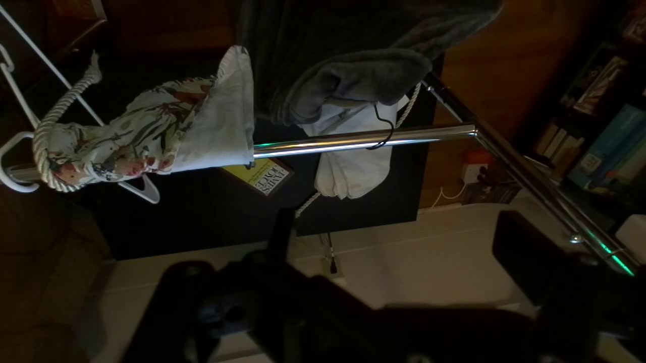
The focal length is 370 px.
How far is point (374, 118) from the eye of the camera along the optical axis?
33.34 inches

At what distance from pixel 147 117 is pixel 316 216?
647 mm

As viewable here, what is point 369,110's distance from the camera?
0.844m

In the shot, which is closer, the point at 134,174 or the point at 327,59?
the point at 134,174

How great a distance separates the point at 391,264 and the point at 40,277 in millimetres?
1141

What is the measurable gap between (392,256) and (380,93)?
1.126m

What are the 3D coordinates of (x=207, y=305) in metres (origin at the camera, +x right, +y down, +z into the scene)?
(-0.031, 0.032, 0.098)

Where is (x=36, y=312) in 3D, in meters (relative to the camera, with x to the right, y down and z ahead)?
(-0.681, 0.305, 0.873)

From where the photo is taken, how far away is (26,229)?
0.906 m

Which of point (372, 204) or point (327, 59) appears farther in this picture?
point (372, 204)

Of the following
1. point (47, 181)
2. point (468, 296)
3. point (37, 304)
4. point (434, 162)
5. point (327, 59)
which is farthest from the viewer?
point (434, 162)

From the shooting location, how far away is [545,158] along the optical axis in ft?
5.013

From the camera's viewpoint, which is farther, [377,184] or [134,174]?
[377,184]

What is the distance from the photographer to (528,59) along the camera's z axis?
1.406m

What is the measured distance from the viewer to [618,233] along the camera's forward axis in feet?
4.388

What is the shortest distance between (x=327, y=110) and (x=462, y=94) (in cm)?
103.1

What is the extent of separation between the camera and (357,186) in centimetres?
95.0

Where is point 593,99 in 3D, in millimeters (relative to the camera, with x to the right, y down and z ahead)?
(958, -300, 1328)

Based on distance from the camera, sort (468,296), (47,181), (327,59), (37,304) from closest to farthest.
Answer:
(47,181), (327,59), (37,304), (468,296)

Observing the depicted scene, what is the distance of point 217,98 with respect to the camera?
19.68 inches

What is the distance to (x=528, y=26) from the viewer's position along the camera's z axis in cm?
132.8

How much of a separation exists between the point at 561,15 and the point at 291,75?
1.210m

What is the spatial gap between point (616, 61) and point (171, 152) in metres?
1.458
